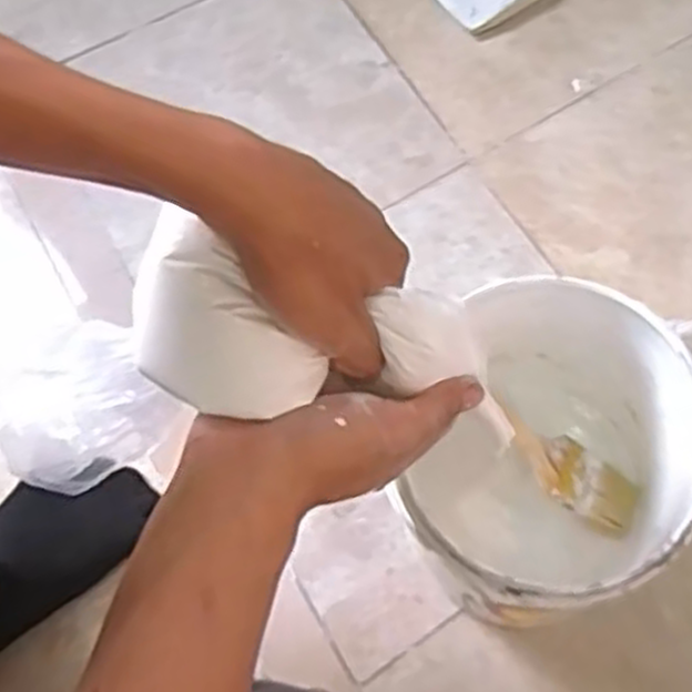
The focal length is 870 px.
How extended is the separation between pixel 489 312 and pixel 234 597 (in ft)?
0.89

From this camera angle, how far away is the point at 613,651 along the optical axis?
0.61 metres

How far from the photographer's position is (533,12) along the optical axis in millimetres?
789

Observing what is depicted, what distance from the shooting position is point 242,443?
14.30 inches

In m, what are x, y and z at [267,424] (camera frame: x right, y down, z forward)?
(-0.030, 0.030, 0.369)

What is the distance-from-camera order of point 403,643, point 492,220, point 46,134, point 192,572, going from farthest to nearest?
1. point 492,220
2. point 403,643
3. point 192,572
4. point 46,134

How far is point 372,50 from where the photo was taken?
790 mm

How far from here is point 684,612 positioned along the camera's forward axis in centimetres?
61.2

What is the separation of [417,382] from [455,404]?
29 millimetres

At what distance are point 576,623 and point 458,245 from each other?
11.82 inches

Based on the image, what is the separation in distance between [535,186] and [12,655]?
51.0 centimetres

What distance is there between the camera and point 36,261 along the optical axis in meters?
0.78

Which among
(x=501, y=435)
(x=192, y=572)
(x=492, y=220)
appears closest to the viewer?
(x=192, y=572)

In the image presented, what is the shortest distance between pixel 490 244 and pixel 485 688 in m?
0.33

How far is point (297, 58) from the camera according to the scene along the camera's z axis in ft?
2.59

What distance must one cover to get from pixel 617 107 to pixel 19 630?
0.61 meters

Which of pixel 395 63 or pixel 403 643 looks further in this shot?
pixel 395 63

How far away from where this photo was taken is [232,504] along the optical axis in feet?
1.14

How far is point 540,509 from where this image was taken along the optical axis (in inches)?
24.88

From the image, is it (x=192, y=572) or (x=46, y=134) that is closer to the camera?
(x=46, y=134)

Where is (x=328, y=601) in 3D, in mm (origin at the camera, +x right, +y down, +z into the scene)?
(-9, 172, 634)

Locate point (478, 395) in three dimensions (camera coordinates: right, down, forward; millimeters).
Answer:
(65, 23, 428)

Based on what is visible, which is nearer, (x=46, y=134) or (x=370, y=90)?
(x=46, y=134)
